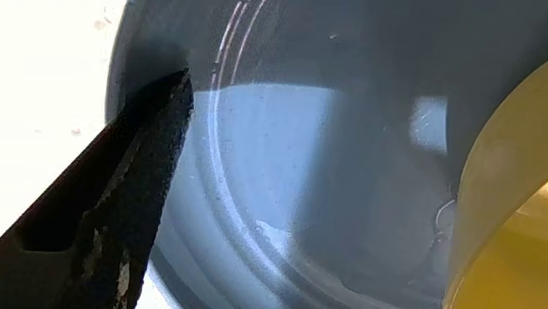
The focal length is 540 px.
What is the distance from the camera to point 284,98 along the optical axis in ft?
0.441

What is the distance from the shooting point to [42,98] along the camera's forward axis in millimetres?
156

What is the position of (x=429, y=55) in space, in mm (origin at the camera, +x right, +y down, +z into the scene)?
(37, -24, 124)

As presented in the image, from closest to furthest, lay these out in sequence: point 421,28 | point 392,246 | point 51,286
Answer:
point 51,286, point 421,28, point 392,246

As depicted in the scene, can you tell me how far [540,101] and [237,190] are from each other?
0.082 m

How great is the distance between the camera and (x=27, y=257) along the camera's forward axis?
3.33 inches

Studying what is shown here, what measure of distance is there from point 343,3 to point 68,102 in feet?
0.270

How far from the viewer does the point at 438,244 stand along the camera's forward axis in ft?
0.505

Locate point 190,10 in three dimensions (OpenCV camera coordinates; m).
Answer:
(-0.018, -0.032, 0.120)

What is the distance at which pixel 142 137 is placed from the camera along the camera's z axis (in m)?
0.109

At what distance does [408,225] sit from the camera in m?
0.152

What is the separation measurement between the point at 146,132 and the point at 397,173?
0.220 ft

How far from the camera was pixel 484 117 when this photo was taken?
0.428 feet

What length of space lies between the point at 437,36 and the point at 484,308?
6.9 cm

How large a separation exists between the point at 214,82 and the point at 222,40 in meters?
0.012

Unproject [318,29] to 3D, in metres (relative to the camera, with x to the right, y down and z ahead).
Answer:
(0.011, -0.029, 0.122)

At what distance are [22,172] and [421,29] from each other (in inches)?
4.93

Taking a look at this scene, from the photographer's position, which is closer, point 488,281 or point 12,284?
point 12,284

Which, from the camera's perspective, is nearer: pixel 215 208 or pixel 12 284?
pixel 12 284

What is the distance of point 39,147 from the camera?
16.6 cm

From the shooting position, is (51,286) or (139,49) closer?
(51,286)

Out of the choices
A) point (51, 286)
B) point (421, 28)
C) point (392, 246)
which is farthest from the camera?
point (392, 246)

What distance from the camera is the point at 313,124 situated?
0.451 ft
